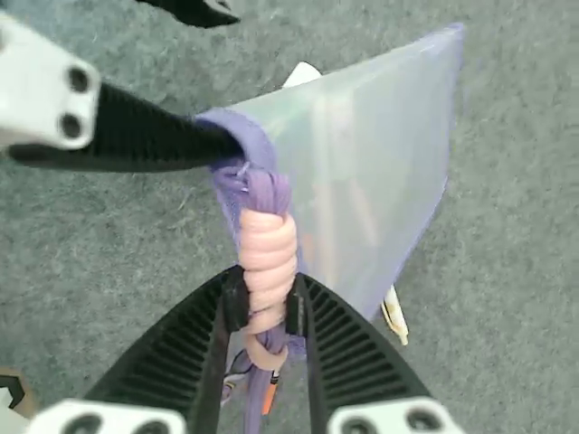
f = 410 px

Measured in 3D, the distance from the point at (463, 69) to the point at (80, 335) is 33 centimeters.
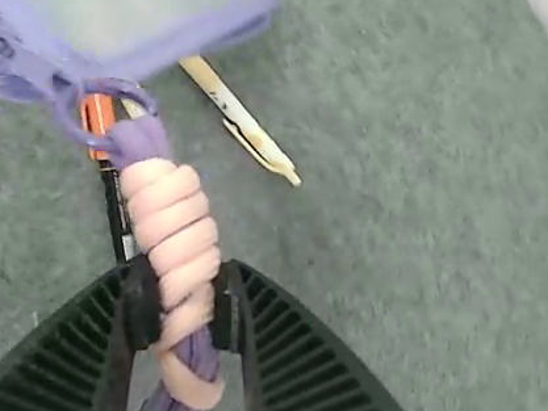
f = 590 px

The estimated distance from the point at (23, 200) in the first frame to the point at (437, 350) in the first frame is 33 centimeters.
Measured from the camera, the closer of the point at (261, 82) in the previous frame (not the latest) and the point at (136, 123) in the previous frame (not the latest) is the point at (136, 123) in the previous frame (not the latest).
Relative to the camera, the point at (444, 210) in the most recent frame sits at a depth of 41 centimeters.
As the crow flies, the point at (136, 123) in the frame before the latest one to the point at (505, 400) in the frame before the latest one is 40 centimeters.
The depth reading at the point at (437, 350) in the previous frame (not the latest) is 35 centimeters.
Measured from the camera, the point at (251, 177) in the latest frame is 34 centimeters away.
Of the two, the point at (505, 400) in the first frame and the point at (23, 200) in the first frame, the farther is the point at (505, 400) in the first frame.
